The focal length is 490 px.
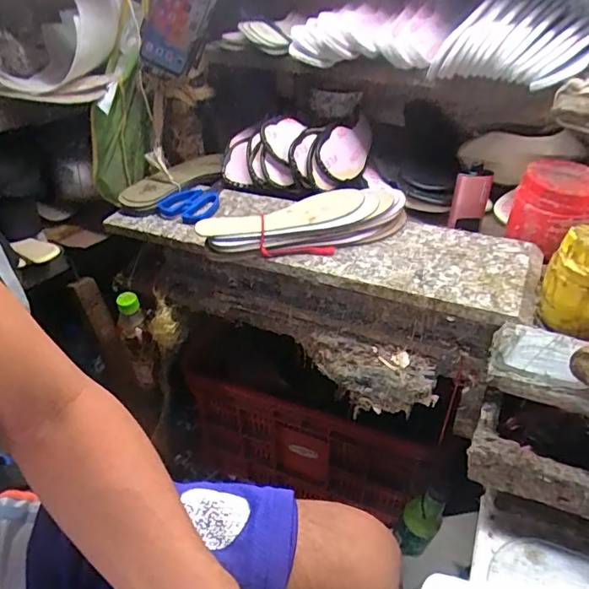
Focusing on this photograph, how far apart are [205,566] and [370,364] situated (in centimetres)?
30.1

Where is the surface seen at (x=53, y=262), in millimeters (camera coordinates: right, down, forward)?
(-431, -58, 886)

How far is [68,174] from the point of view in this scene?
92.8 centimetres

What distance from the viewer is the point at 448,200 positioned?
0.706 m

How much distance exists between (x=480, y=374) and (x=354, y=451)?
0.367 meters

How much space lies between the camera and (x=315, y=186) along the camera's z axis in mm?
736

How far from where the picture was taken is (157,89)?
773 millimetres

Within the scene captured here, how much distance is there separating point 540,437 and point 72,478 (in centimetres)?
46.3

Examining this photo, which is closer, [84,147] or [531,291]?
[531,291]

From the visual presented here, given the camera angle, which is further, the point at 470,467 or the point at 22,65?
the point at 22,65

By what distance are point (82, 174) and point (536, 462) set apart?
85.3 centimetres

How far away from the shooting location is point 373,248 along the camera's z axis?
0.623 metres

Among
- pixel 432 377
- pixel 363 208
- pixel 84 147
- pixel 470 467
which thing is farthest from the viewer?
pixel 84 147

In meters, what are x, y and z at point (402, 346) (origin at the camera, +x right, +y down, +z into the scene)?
(0.129, 0.062, 0.591)

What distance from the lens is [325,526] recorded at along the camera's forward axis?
1.480 ft

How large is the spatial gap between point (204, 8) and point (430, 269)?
17.99 inches

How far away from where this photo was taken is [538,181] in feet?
1.943

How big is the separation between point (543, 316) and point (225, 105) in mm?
594

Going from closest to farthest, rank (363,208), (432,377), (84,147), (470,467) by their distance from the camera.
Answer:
1. (470,467)
2. (432,377)
3. (363,208)
4. (84,147)

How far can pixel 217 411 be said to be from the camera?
959 millimetres

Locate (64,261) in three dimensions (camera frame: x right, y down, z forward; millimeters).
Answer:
(-412, -60, 887)

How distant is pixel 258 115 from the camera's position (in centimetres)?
82.5

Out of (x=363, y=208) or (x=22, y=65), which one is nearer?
(x=363, y=208)
